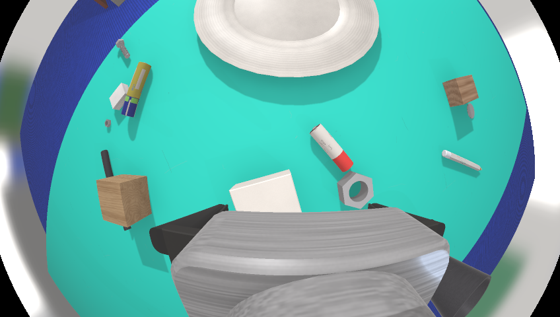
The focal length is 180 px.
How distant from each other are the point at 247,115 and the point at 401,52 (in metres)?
0.20

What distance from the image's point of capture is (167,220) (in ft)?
0.60

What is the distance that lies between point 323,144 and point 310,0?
0.17 m

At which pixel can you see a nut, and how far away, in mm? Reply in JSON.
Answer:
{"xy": [362, 193], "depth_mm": 173}

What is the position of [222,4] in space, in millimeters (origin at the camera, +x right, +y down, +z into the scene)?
(-67, -180, 154)

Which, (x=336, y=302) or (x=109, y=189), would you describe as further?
(x=109, y=189)

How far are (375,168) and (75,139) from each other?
0.45 m

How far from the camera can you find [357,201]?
165mm

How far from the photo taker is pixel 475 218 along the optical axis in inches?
7.47

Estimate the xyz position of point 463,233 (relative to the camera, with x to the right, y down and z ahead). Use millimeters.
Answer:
(327, 134, 191)

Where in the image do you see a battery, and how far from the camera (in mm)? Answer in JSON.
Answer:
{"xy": [331, 147], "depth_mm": 163}

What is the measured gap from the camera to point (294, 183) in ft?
0.59

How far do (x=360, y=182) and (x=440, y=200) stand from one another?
143 mm

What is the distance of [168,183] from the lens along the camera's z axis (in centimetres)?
17.9

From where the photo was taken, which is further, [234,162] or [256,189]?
[234,162]

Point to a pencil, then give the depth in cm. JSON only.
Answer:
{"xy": [460, 160], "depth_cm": 17.1}

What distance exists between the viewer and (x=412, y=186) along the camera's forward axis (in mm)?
182

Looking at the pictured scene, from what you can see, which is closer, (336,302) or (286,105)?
(336,302)

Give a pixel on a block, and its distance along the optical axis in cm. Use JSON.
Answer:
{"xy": [124, 199], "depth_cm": 13.6}

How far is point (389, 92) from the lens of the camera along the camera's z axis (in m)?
0.17

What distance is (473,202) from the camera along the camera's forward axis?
187 mm

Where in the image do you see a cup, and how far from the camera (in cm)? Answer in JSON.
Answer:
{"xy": [446, 280], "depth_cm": 12.6}
